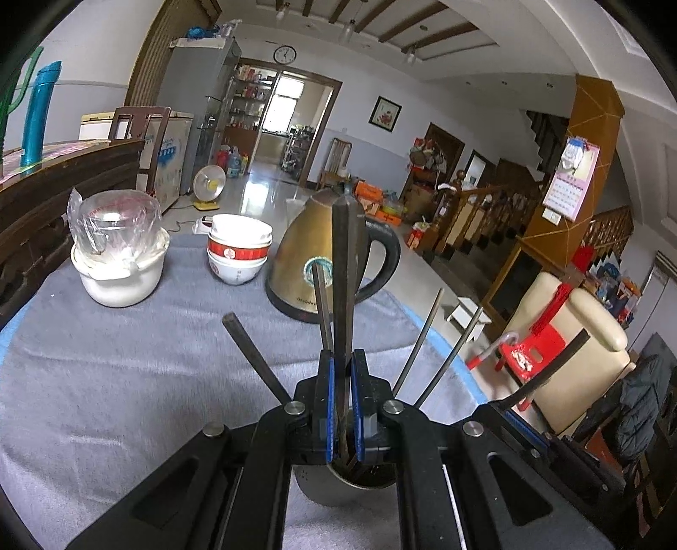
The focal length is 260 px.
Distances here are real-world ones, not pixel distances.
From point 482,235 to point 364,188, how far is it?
2.010m

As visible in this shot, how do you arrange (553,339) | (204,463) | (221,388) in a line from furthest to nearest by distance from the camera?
(553,339), (221,388), (204,463)

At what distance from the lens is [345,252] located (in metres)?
0.083

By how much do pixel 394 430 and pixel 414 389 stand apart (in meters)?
0.363

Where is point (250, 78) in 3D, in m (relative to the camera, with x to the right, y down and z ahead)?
(-1.433, -3.466, 3.022)

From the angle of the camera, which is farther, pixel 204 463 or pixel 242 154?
pixel 242 154

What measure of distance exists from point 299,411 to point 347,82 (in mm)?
4828

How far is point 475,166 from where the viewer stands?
4711 millimetres

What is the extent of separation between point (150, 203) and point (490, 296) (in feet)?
7.954

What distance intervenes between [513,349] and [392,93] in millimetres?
4471

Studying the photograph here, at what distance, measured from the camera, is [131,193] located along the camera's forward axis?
0.295 m

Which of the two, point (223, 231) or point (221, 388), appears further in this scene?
point (223, 231)

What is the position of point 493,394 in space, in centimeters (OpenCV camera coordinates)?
(100.7, 67.2, 136.6)

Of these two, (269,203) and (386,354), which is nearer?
(386,354)

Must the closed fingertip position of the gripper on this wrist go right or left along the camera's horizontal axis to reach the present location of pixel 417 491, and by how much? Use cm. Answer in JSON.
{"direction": "right", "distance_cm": 1.9}

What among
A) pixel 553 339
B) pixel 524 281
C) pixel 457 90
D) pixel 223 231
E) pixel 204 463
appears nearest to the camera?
pixel 204 463

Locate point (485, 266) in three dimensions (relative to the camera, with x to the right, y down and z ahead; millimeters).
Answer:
(1773, -285, 2747)

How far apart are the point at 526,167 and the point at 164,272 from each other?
6.153 meters

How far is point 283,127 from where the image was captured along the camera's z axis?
388.2 centimetres

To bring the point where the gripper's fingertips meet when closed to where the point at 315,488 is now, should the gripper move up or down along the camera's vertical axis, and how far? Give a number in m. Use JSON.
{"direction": "down", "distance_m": 0.151}

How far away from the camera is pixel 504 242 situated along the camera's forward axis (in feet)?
9.784

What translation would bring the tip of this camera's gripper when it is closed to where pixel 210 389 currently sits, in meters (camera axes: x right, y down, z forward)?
(-0.156, 0.087, 0.146)

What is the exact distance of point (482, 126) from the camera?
4.097 meters

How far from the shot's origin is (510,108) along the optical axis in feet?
9.817

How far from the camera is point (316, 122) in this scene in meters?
3.879

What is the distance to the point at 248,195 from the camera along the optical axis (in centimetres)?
301.0

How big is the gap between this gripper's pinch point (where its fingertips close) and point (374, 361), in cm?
31.3
